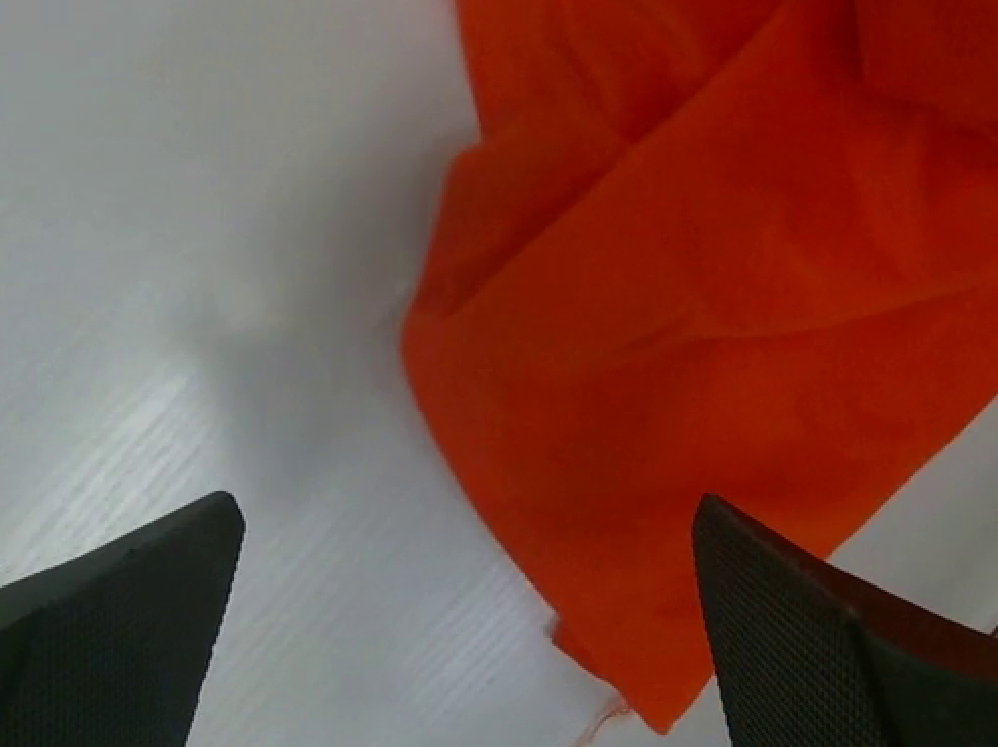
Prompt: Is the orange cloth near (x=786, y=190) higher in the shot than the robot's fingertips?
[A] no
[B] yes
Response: B

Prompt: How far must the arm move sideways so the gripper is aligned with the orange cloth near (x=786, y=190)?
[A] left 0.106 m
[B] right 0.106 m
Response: B

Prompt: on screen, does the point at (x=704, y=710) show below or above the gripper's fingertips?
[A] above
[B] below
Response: B

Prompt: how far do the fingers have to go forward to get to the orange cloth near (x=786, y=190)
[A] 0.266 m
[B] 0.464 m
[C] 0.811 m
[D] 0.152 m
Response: D

